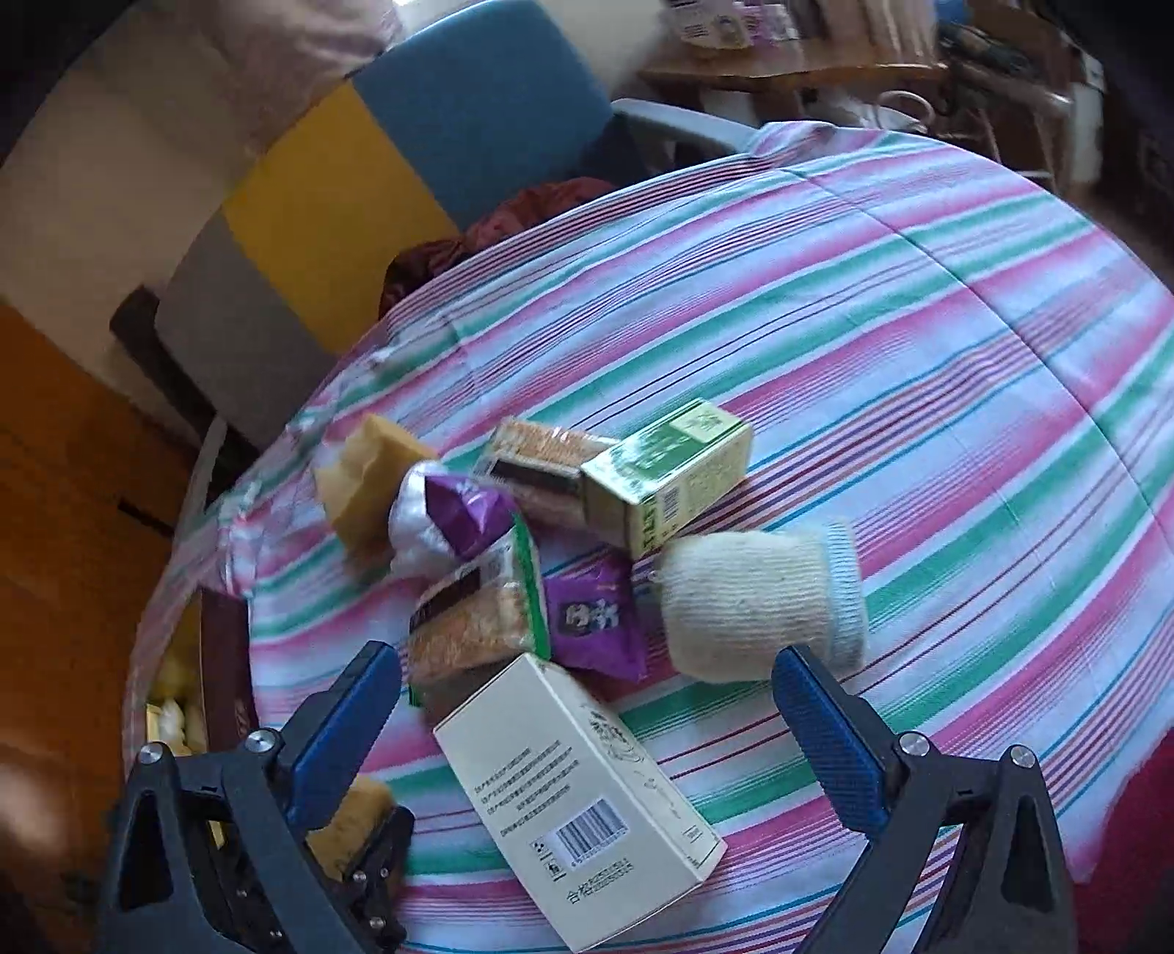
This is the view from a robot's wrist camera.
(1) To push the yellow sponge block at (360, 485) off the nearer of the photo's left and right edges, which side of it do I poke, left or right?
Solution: right
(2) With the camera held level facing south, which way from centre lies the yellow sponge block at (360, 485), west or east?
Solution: east
